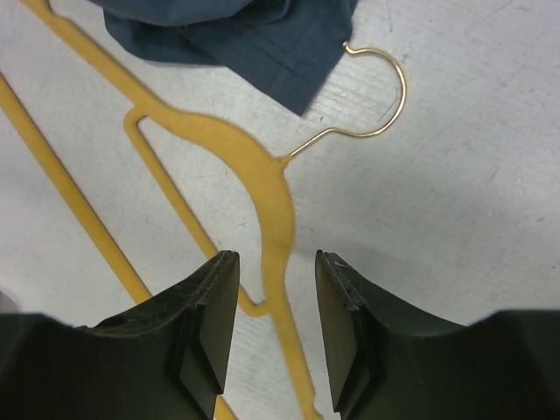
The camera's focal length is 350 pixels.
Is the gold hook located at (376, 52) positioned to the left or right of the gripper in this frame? right
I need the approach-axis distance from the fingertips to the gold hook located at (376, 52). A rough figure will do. 0.10 m
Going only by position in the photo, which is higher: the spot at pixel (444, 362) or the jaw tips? the jaw tips
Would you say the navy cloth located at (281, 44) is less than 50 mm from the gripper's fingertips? no
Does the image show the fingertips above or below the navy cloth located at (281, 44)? below
